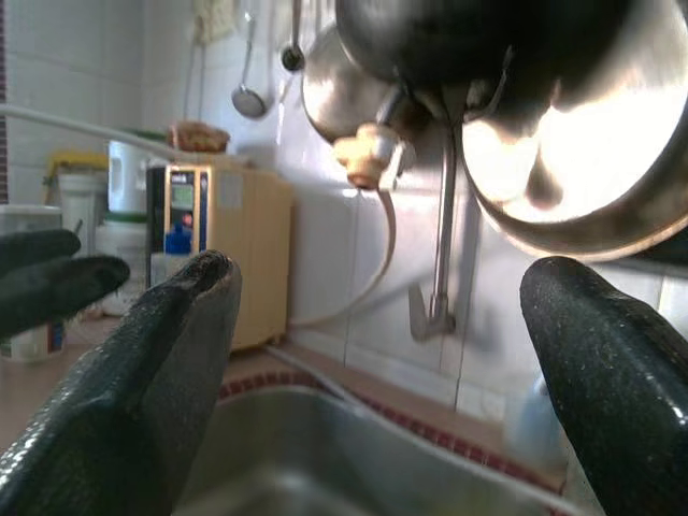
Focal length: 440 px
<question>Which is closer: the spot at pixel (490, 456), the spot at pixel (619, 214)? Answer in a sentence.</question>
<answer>The closer one is the spot at pixel (619, 214).</answer>
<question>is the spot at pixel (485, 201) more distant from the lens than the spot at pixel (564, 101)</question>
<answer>Yes.</answer>
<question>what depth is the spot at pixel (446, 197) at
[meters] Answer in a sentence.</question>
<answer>The depth is 0.525 m.</answer>
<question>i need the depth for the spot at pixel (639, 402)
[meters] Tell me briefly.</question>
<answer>Somewhere near 0.061 m.</answer>
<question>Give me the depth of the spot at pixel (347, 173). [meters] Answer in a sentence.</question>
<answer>It's about 0.399 m away.</answer>
